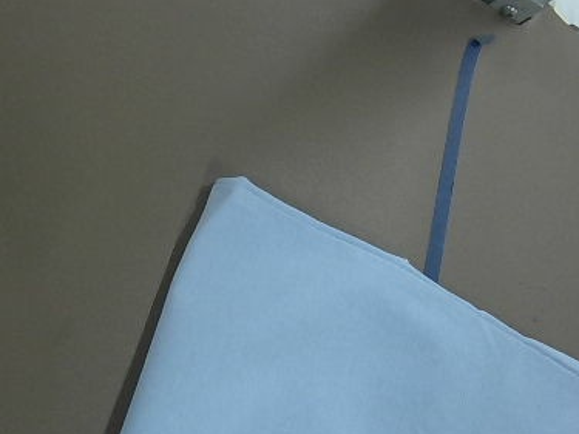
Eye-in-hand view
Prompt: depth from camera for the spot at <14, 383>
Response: 27.6 cm

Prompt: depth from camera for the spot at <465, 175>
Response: 42.4 cm

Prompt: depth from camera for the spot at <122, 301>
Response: 30.6 cm

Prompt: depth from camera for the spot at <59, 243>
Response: 29.9 cm

